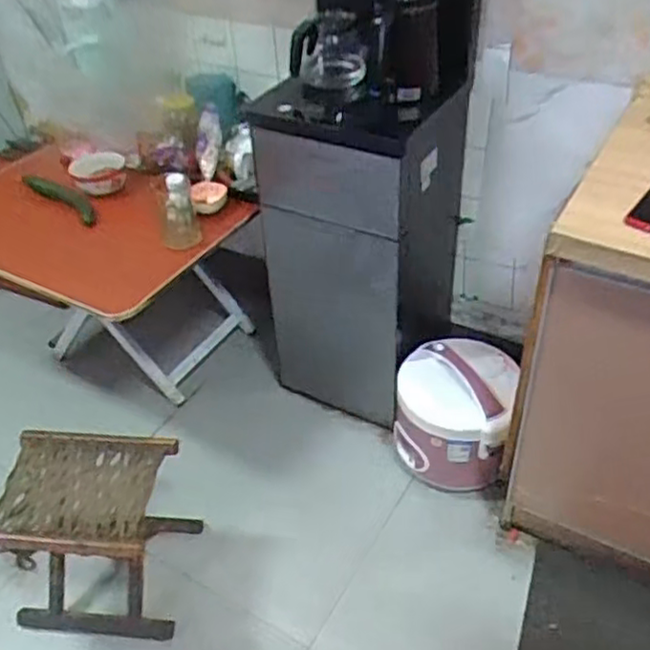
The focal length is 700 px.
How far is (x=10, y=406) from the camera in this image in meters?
1.72

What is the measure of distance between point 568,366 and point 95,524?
821 millimetres

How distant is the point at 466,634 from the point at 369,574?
0.20m

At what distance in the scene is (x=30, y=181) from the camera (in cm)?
155.6

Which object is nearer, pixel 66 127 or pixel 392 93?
pixel 392 93

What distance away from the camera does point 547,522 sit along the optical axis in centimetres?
129.6

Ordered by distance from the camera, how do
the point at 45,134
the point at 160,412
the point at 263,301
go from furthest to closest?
the point at 45,134
the point at 263,301
the point at 160,412

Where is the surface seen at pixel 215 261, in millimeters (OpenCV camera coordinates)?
(-275, -160, 1751)

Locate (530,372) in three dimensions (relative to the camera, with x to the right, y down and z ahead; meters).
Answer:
(0.341, 0.079, 1.159)

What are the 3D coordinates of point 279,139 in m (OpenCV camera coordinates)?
(-0.084, -0.346, 1.297)

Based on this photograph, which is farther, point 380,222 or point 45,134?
point 45,134

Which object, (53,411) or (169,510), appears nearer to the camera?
(169,510)

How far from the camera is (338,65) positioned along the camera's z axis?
4.473 feet

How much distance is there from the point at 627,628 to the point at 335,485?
0.61 meters

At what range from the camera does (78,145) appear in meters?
1.94

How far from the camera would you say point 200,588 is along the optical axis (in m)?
1.32

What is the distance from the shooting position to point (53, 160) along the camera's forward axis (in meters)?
1.64

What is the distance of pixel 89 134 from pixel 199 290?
1.818 feet

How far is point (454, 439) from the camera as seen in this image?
4.344ft

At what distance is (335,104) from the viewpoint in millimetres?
1365

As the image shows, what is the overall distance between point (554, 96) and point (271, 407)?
93.0cm

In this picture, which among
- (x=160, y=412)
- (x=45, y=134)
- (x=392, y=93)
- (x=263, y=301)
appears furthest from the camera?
(x=45, y=134)

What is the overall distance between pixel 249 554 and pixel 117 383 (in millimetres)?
556
